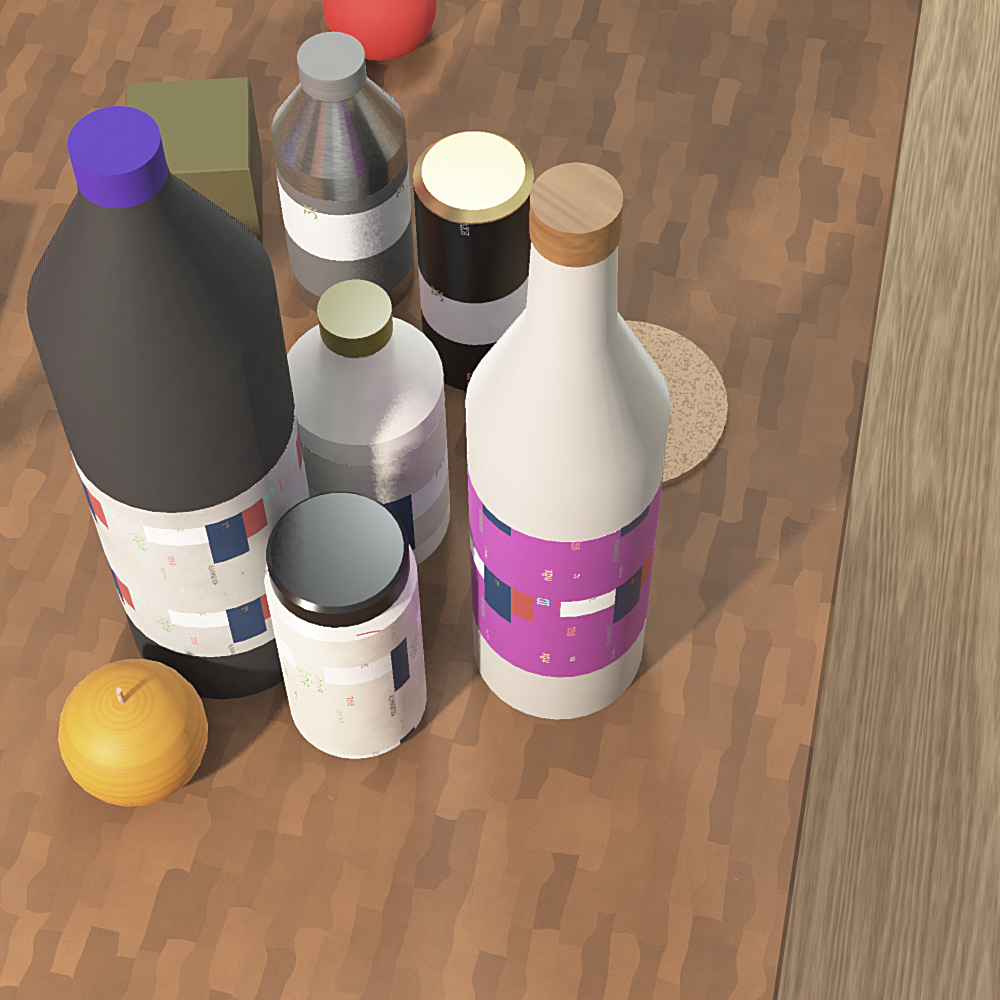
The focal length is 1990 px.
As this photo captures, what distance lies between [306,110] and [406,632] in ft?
0.83

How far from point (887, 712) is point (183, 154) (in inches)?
44.02

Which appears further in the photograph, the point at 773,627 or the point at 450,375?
the point at 450,375

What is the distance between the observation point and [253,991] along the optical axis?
0.81 m

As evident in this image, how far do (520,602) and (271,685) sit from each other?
14.5 centimetres

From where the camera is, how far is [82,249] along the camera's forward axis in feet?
2.18

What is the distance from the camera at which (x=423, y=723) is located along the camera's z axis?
87.4 cm

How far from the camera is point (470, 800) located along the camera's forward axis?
85.4cm

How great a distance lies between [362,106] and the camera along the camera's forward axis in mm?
895

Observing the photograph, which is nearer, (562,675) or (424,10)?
(562,675)

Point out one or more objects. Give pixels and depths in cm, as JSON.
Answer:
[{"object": "bottle", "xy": [374, 410], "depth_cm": 81.8}]

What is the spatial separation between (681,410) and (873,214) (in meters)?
0.16

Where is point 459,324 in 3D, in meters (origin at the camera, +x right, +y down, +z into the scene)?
(-0.019, -0.081, 0.920)

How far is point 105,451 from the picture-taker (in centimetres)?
72.3

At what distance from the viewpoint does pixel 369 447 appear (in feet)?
2.71

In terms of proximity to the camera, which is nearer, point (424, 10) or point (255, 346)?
point (255, 346)

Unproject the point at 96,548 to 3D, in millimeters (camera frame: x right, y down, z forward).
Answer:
(-187, 22, 923)

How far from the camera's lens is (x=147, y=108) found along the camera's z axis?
0.99 m
